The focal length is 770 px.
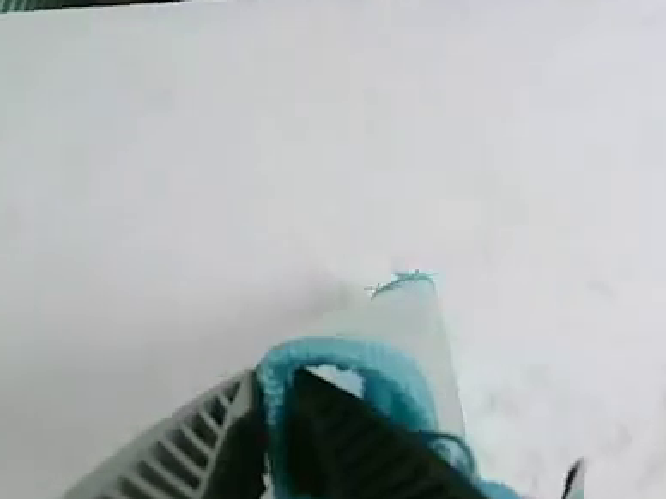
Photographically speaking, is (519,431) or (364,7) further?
(364,7)

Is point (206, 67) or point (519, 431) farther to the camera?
point (206, 67)

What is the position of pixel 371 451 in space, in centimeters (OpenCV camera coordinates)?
(0.5, 2.9, 11.1)

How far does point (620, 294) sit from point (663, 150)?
0.259ft

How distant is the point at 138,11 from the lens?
430 millimetres

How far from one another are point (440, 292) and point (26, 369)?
0.188 metres

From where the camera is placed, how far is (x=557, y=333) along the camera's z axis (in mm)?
340

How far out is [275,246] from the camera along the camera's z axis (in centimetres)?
36.4

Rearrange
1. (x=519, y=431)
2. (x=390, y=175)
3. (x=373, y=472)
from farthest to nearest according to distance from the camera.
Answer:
(x=390, y=175), (x=519, y=431), (x=373, y=472)

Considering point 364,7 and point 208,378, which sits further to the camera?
point 364,7

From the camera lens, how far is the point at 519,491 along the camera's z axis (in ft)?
1.030

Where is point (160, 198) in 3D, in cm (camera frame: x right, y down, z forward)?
(-8.5, -2.5, 37.9)

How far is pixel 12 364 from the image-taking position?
1.137ft

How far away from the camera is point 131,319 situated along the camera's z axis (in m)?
0.353

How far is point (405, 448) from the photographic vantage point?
111 millimetres

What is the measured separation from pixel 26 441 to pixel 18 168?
14.0 centimetres

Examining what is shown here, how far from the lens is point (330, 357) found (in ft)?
0.480

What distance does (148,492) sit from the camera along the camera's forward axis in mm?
100

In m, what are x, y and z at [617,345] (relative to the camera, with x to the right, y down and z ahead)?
(0.121, 0.041, 0.336)

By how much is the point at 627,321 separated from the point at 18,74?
33.3cm

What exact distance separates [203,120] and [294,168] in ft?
0.186

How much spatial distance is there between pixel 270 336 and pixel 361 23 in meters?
0.181

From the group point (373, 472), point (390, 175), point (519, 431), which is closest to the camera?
point (373, 472)
